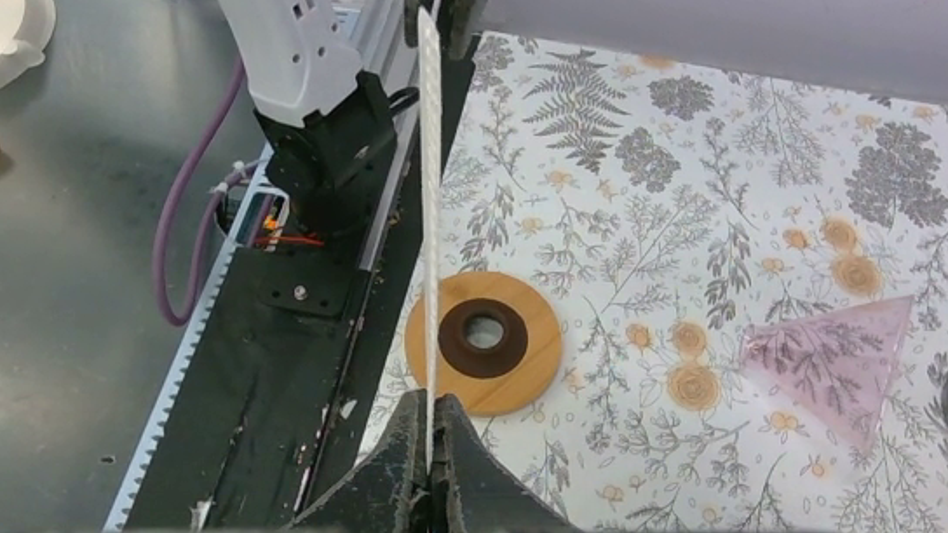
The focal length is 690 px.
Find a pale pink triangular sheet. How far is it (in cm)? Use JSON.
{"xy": [832, 361], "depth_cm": 52.5}
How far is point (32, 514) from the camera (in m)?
0.472
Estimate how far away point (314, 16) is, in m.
0.405
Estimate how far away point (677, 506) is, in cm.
47.6
